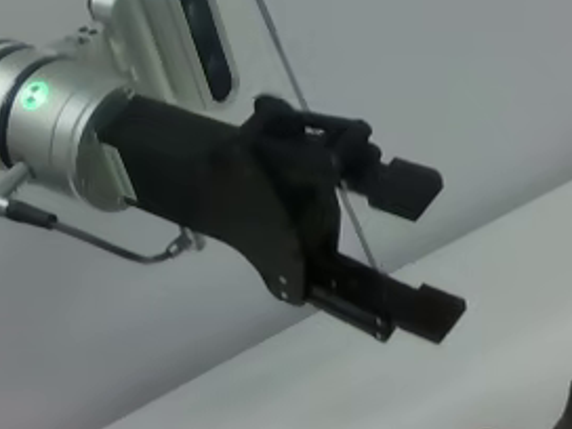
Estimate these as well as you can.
> How far apart, point to point, are the spot at (148, 425) and the spot at (331, 392)? Answer in inches. Digits only.
5.6
> Say which is more distant from the camera: the spot at (93, 402) or the spot at (558, 377).
spot at (93, 402)
> Report the depth value at the spot at (512, 93). Answer in inches. Digits only.
37.0
> Is the spot at (99, 333) less than 69 inches away from where the picture was taken?
yes
> Along the viewing direction, how far away is the spot at (148, 425)? Answer in inches. Digits only.
31.6
> how far behind the spot at (331, 392), depth-wise, is the spot at (459, 68)? Answer in inches. Digits only.
8.0
